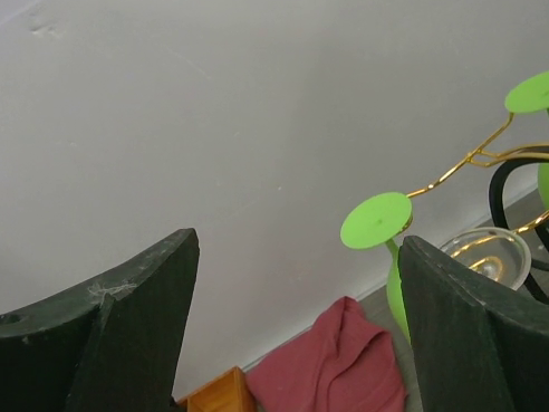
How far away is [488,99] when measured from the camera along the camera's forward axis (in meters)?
0.632

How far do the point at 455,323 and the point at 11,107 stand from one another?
0.583 meters

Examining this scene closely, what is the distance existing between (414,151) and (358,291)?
0.809 feet

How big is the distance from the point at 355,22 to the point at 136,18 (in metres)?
0.272

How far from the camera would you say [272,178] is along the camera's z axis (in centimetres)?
62.7

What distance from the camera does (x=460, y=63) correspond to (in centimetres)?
60.1

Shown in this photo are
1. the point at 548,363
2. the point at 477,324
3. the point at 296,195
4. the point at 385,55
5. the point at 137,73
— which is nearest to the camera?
the point at 548,363

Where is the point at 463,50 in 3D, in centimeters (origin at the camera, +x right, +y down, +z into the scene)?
(26.9, -22.0, 59.5)

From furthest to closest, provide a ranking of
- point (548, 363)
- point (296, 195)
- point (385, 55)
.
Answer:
point (296, 195) → point (385, 55) → point (548, 363)

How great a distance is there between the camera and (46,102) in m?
0.538

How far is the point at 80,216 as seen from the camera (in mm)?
602

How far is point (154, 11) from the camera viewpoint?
1.696 feet

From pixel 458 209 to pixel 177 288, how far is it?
2.166 ft

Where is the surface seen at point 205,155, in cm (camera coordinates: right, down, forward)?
(-9.2, -6.8, 59.7)

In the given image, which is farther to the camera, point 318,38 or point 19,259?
point 19,259

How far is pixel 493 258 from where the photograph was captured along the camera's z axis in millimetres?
284

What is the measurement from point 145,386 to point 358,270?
0.637 metres

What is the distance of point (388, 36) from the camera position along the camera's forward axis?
0.571 meters

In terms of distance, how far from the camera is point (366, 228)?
410 mm

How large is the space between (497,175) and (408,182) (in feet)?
0.929

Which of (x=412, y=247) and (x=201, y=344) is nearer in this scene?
(x=412, y=247)

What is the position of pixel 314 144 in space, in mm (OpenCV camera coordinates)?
(57, -87, 617)
